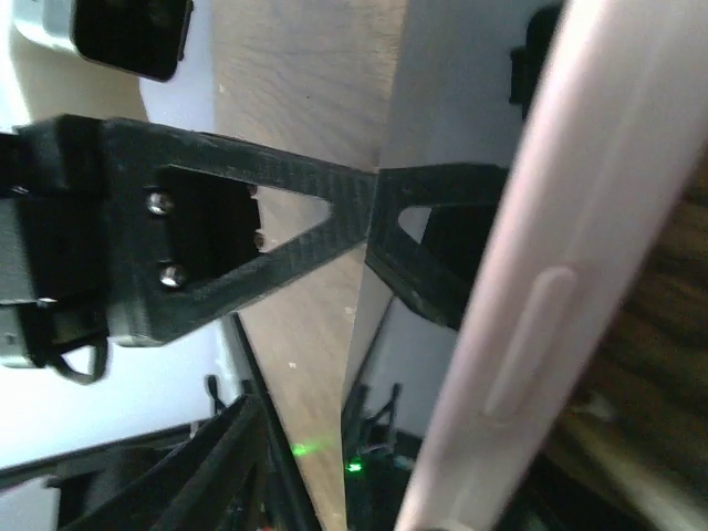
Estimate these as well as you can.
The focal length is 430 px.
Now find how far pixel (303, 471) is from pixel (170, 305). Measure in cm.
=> about 19.5 cm
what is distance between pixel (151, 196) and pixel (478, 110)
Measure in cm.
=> about 8.9 cm
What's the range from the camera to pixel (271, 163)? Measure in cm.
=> about 11.7 cm
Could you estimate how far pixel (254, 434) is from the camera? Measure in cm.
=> about 8.7 cm
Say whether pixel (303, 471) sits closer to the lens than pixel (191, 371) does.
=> yes
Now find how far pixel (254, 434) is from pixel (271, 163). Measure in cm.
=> about 6.9 cm
